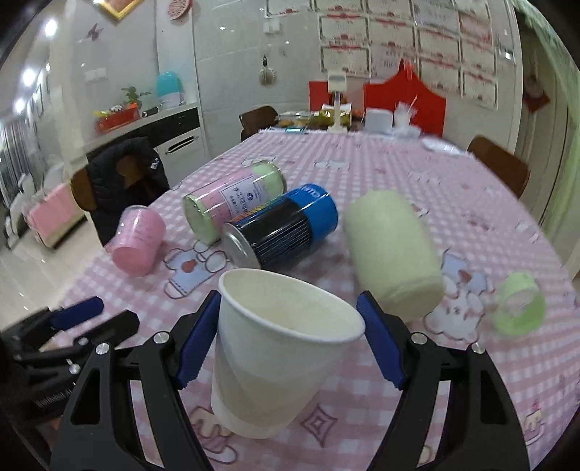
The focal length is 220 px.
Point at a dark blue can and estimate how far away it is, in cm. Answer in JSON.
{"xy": [272, 234], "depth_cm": 19.2}
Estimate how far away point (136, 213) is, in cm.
23.0
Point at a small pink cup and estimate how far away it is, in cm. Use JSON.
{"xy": [133, 247], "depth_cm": 20.3}
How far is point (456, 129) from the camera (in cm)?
90.6
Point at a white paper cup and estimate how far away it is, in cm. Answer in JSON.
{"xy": [285, 332], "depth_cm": 6.8}
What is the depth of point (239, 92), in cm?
115.7
